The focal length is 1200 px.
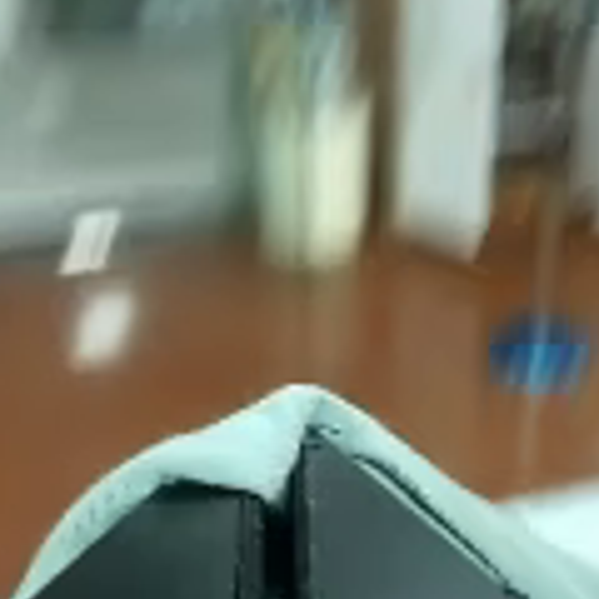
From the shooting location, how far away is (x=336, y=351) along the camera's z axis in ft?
4.249

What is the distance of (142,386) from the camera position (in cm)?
124.1

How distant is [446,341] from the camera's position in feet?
4.306

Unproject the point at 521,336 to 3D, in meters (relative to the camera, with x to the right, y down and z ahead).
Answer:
(0.244, 0.041, 1.320)

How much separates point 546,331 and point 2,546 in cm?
63.4

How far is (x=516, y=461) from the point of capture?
1.127m

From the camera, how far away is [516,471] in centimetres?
111.4

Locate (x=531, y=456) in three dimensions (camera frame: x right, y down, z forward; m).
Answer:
(0.218, 0.148, 1.132)

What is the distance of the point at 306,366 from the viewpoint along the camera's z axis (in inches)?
50.03

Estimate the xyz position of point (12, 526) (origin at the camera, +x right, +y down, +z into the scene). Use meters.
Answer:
(-0.250, 0.198, 1.045)

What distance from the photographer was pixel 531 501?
108.0cm

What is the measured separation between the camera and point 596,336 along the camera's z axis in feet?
4.328

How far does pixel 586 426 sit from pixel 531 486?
0.112m

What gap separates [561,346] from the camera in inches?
51.34
